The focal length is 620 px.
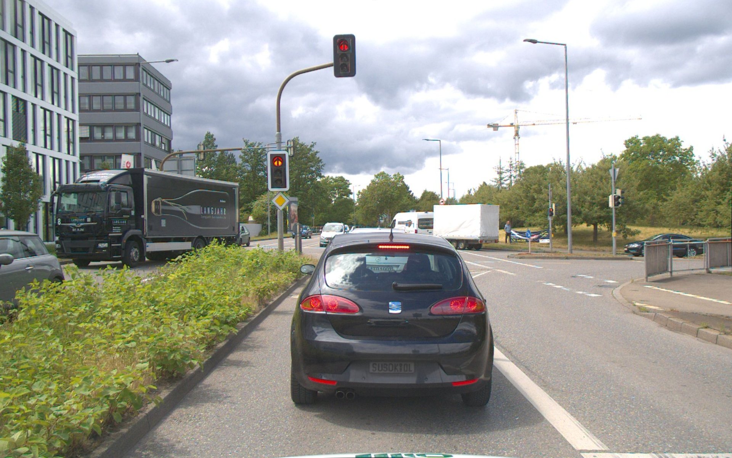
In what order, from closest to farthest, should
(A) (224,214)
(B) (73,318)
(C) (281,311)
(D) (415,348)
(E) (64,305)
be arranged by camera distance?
1. (D) (415,348)
2. (B) (73,318)
3. (E) (64,305)
4. (C) (281,311)
5. (A) (224,214)

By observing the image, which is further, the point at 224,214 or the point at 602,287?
the point at 224,214

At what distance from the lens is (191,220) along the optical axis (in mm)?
25684

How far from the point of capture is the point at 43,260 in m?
10.3

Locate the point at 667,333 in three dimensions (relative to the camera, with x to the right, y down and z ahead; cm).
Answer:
(439, 153, 916)

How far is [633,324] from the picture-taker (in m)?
9.98

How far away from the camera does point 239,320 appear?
787 centimetres

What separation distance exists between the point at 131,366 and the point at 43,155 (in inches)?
1916

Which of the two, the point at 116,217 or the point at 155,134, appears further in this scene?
the point at 155,134

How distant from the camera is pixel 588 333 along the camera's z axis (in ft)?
30.1

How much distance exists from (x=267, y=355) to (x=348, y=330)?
2831 millimetres

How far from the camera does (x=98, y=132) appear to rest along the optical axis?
7218 cm

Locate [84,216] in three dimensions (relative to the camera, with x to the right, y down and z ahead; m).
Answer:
(-10.12, -0.29, 21.66)

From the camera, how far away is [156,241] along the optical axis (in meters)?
23.7

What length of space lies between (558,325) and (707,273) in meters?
11.9

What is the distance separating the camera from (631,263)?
85.4 ft

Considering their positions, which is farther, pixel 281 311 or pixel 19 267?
pixel 281 311

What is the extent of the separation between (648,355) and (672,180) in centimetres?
6051

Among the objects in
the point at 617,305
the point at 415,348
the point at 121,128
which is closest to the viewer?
the point at 415,348

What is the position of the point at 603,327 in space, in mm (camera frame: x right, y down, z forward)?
(3617, 1519, 9612)

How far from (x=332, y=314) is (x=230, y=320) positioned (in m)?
3.12

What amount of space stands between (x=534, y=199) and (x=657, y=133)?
19221mm

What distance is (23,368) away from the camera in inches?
177
